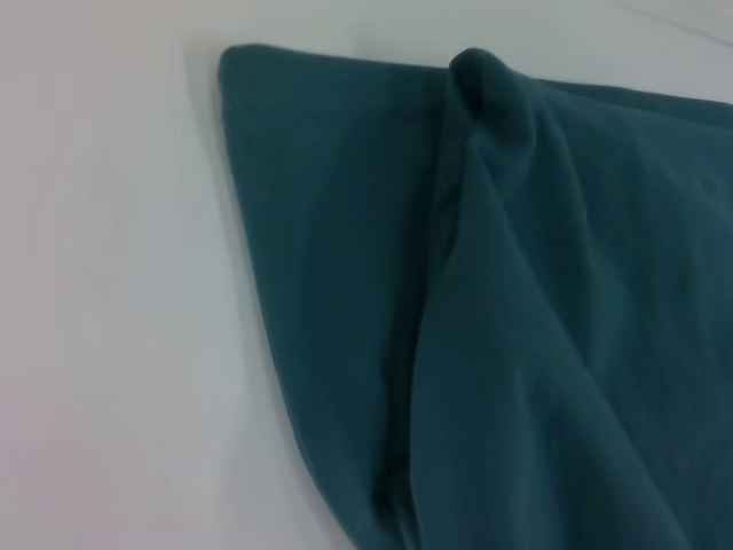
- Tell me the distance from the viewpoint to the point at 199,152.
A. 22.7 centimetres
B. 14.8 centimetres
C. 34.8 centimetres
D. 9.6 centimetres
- A. 22.7 centimetres
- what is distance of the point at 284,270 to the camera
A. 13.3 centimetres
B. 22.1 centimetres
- B. 22.1 centimetres
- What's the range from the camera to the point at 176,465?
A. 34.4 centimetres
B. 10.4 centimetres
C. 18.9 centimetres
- C. 18.9 centimetres
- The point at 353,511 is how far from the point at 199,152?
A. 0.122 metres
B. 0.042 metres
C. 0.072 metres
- A. 0.122 metres
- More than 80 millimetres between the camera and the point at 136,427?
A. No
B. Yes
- B. Yes
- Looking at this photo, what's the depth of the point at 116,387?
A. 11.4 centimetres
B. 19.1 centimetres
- B. 19.1 centimetres
